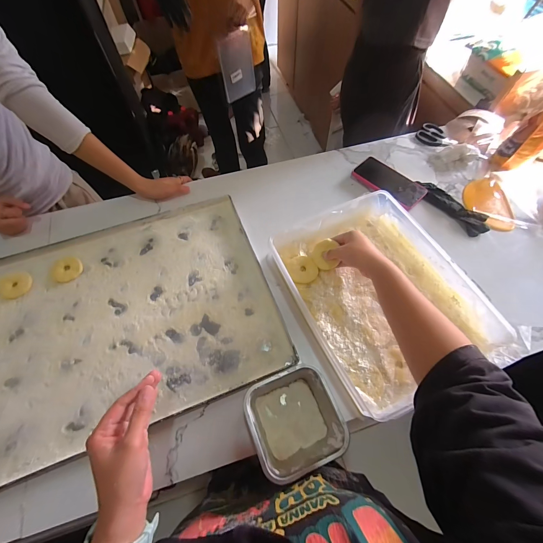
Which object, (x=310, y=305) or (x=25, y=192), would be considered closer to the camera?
(x=310, y=305)

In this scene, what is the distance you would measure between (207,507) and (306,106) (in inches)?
87.35

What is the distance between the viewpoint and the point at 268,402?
0.442m

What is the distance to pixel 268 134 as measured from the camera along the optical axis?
190.5cm

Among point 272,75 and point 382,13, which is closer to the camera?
point 382,13

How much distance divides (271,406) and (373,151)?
66.9 cm

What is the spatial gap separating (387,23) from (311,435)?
929mm

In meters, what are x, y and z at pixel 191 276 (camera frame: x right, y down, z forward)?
(-0.163, 0.011, 0.547)

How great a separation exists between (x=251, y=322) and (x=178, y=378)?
15.6 cm

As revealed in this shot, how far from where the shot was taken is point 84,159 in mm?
570

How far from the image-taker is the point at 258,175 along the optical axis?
0.674m

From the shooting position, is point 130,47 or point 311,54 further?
point 311,54

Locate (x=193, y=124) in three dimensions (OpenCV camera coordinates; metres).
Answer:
(-0.488, -0.920, 1.671)

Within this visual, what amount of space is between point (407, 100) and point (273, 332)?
73.5 centimetres

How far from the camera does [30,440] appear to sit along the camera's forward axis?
41.7 cm

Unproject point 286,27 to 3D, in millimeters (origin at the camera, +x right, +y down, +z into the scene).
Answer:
(111, -1765, 1937)

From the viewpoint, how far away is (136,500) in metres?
0.275

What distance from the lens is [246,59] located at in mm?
1004

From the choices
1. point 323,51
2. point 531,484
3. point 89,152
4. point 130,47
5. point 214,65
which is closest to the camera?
point 531,484

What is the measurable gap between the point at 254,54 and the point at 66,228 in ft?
3.098

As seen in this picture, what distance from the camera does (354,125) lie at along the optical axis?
84.5 centimetres

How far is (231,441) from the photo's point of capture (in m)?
0.422

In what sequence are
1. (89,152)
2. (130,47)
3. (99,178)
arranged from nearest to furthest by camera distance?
(89,152), (99,178), (130,47)
